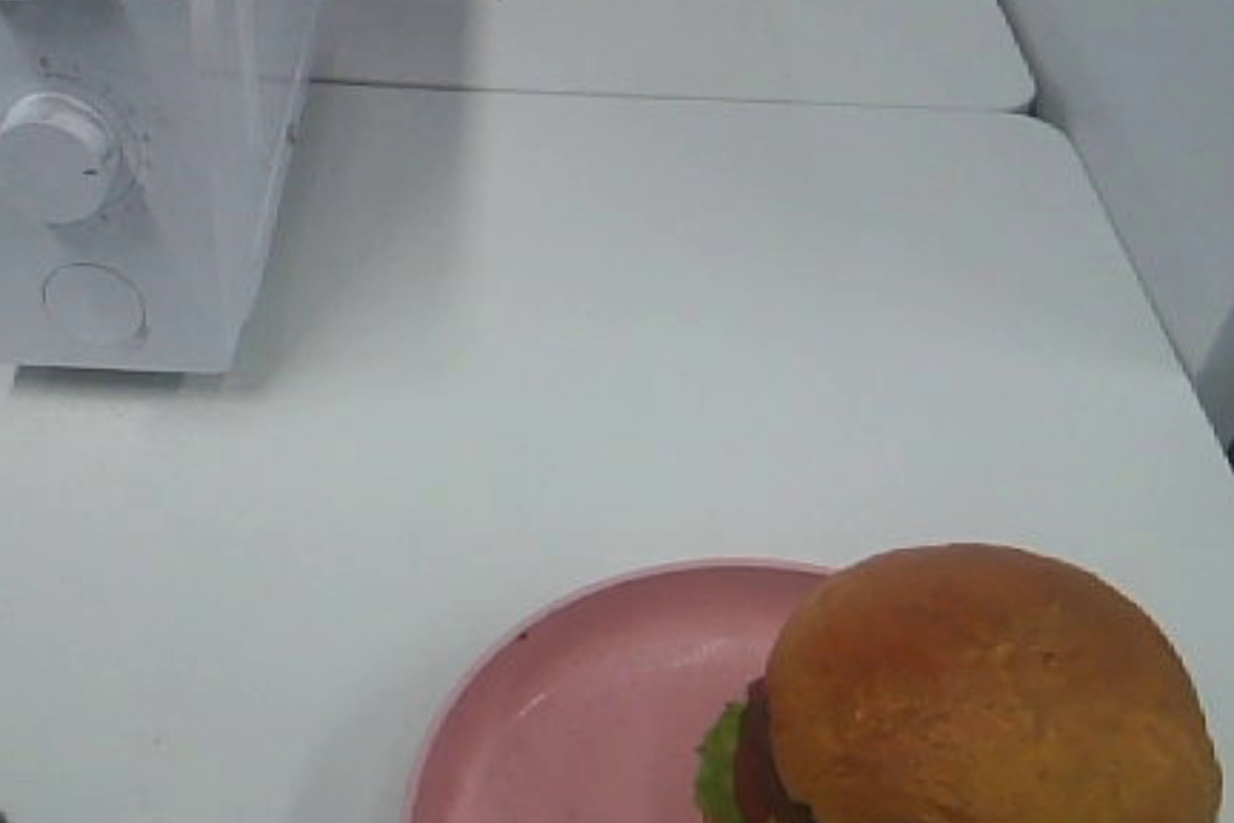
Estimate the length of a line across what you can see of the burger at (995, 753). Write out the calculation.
Physical size ≈ 11.9 cm
Edge pixels: (698, 805), (1204, 717)
Size in pixels = sqrt((1204 - 698)^2 + (805 - 717)^2) = 514 px
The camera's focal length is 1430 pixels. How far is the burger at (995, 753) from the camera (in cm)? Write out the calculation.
Distance from the camera = focal length * physical size / size in pixels = 1430 * 11.9 / 514 = 33.1 cm
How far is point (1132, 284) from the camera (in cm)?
56.7
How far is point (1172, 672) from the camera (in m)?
0.31
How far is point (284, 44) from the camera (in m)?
0.57
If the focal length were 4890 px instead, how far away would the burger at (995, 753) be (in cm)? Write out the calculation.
Distance from the camera = focal length * physical size / size in pixels = 4890 * 11.9 / 514 = 113.2 cm
